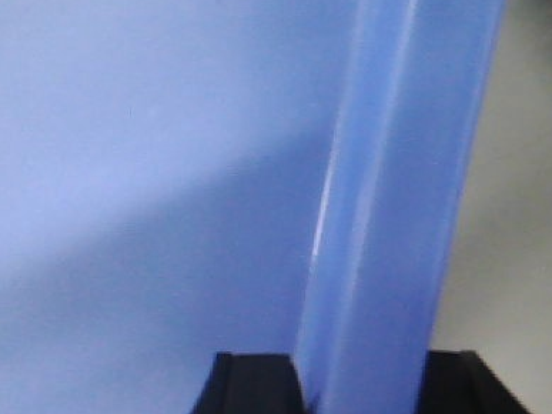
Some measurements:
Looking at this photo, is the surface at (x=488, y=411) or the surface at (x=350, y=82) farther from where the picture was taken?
the surface at (x=350, y=82)
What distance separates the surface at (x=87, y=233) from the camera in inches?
approx. 7.5 inches
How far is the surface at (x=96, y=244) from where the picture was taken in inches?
approx. 7.4 inches
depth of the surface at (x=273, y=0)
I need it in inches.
approx. 7.5 inches
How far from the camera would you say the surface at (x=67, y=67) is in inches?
approx. 7.9 inches
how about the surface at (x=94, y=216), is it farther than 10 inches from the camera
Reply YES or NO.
NO
